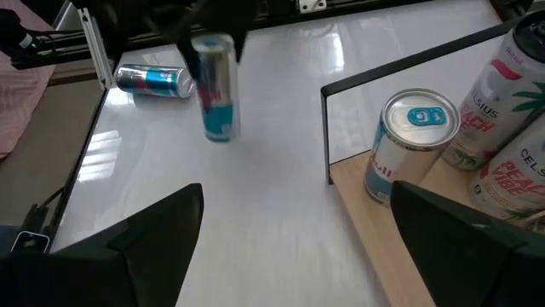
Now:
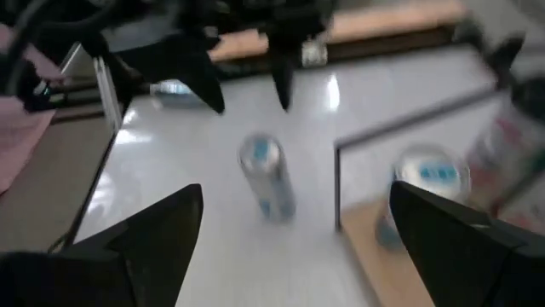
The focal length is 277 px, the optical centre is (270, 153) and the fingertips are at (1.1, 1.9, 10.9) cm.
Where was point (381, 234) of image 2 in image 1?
[369, 183]
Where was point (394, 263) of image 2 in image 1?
[382, 213]
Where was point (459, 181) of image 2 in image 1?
[449, 126]
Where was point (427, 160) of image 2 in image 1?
[417, 107]
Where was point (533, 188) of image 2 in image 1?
[530, 136]
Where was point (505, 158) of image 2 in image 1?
[500, 101]
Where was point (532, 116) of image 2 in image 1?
[533, 55]
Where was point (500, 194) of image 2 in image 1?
[492, 141]
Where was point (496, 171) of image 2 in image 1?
[489, 116]
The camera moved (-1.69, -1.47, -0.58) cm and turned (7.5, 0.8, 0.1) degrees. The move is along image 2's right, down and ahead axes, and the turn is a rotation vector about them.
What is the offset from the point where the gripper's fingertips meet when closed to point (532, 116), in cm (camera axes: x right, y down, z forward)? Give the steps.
In image 1: (533, 55)
Lens distortion: small
Corrected for the turn = (533, 55) rotated by (-7.5, -0.8, -0.1) degrees = (516, 95)
Shift in y = 95 - 116 = -21 px
Pixels from centre = 95 - 153 = -58 px
Depth = (focal length * move down - pixels from centre * move ahead) / shift = (277 * (-1.47) - (-58) * (-0.58)) / (-21) = (-407.19 - 33.64) / (-21) = -440.83 / (-21) = 21.0 cm
Right of the camera ≈ 20.1 cm
Down from the camera ≈ -2.8 cm
From the fingertips = (right, down, depth) - fingertips = (20.1, -2.8, 21.0) - (1.1, 1.9, 10.9) = (19.0, -4.7, 10.1) cm
If I closed now, would that point be between the fingertips? no
